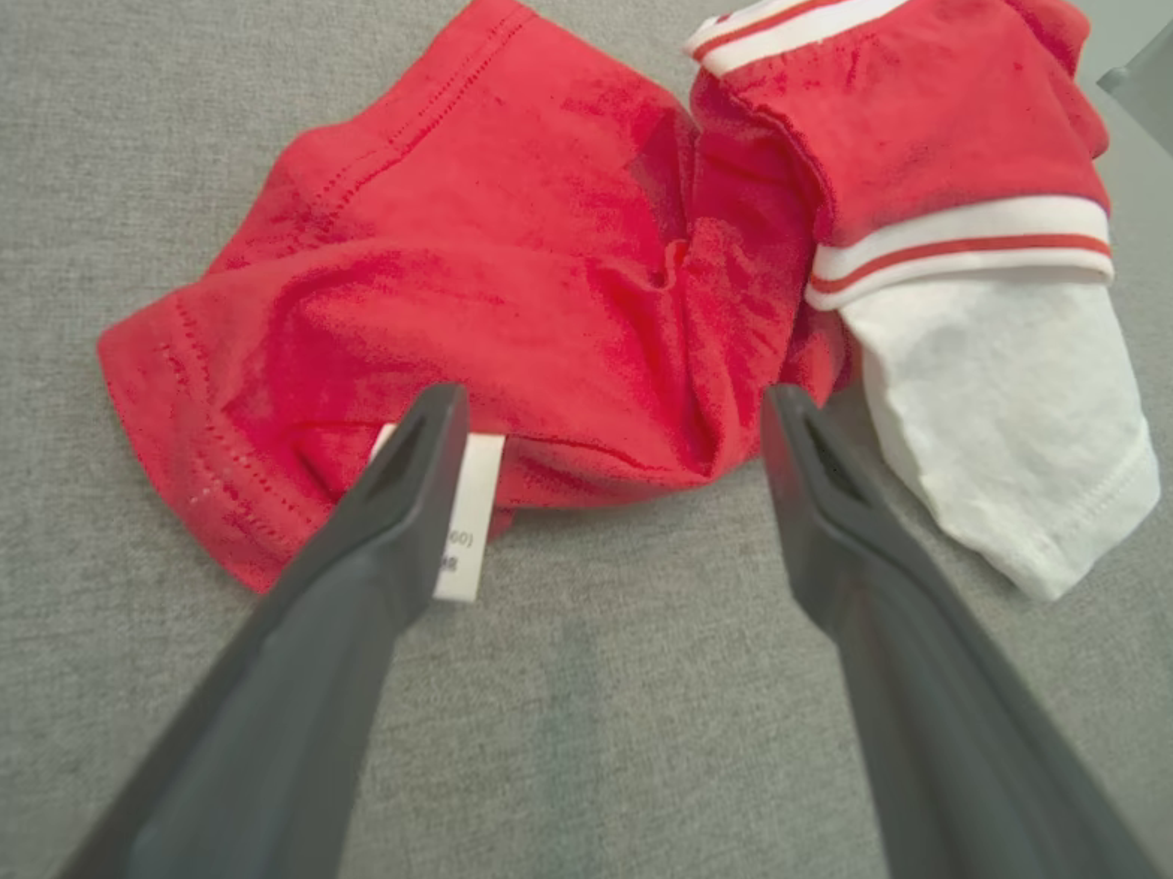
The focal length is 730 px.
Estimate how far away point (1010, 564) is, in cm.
20.2
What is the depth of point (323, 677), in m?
0.065
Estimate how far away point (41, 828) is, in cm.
11.1
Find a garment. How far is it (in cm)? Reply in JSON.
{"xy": [575, 310], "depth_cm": 17.1}
